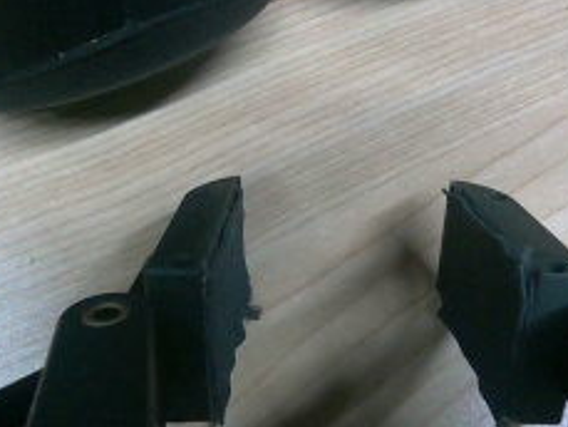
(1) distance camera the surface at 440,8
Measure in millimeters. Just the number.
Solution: 141
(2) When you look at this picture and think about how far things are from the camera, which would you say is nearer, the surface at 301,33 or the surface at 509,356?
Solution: surface at 509,356
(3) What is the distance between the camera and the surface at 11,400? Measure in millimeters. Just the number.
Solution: 66
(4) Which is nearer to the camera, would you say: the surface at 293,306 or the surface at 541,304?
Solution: surface at 541,304
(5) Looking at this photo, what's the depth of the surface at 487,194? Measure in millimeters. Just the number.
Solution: 85
